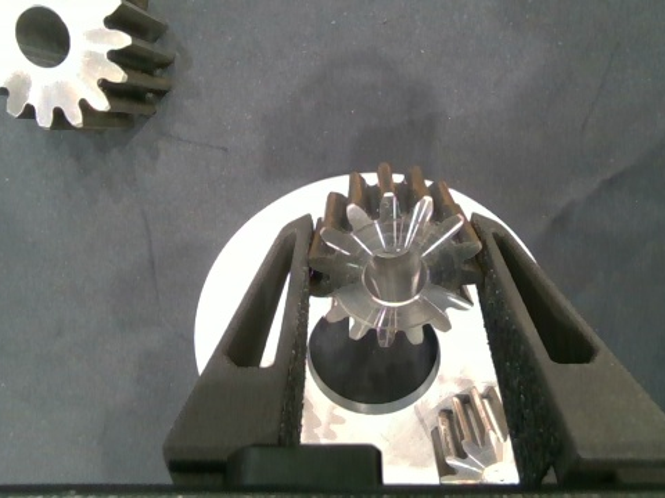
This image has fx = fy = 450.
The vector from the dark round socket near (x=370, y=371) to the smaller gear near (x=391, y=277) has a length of 8.2 cm.
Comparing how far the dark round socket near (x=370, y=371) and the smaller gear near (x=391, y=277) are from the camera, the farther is the dark round socket.
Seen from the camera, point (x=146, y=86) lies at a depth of 14.5 cm.
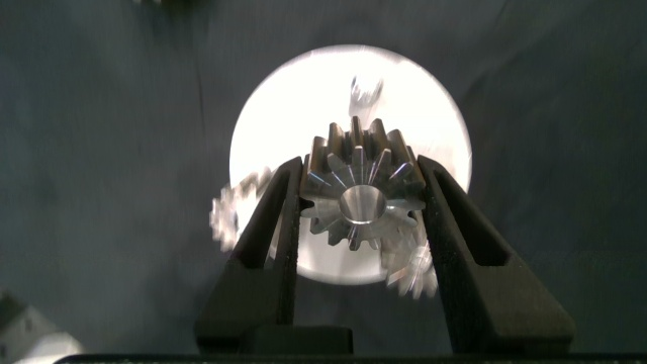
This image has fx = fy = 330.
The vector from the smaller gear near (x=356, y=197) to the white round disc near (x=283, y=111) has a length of 9.5 cm.
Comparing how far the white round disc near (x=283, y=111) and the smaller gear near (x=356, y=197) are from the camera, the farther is the white round disc.
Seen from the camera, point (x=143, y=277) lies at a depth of 23.6 cm.
